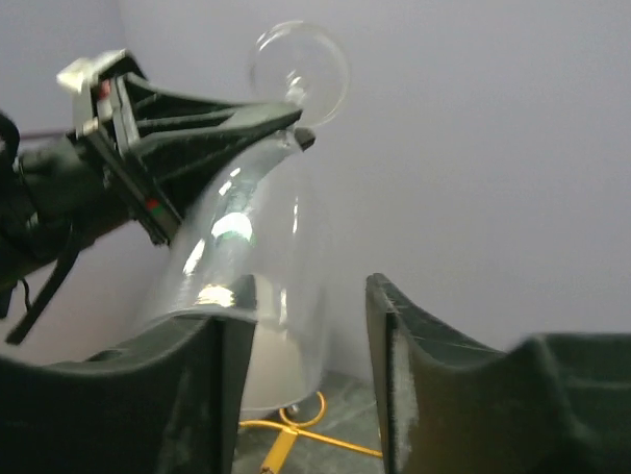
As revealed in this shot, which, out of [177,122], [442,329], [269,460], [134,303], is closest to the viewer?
[442,329]

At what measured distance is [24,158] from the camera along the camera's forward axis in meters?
0.212

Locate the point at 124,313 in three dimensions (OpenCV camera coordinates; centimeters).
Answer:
(-34.5, 13.7, 74.8)

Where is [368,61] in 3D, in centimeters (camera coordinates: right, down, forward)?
(7.3, -24.2, 56.0)

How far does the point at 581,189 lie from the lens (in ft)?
1.685

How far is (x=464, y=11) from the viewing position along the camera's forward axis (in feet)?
1.613

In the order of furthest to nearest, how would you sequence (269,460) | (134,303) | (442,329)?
(134,303) → (269,460) → (442,329)

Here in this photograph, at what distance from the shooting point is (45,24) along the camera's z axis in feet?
1.884

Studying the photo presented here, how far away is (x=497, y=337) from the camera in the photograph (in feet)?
2.109

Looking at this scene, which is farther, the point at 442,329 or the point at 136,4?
the point at 136,4

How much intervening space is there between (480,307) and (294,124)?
532mm

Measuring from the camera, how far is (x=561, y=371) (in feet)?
0.120

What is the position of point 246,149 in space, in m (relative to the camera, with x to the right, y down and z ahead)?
(-0.034, -0.043, 0.200)

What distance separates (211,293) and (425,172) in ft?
1.697

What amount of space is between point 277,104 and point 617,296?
1.870 ft

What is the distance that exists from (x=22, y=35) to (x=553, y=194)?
29.12 inches

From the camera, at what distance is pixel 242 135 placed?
0.640 ft

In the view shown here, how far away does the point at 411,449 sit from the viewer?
8.0 cm

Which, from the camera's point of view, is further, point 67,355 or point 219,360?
point 67,355

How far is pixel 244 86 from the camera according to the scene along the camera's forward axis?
0.648 metres

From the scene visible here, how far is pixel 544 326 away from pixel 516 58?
385 millimetres

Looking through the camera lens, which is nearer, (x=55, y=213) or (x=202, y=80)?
(x=55, y=213)

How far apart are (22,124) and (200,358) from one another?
63.7cm
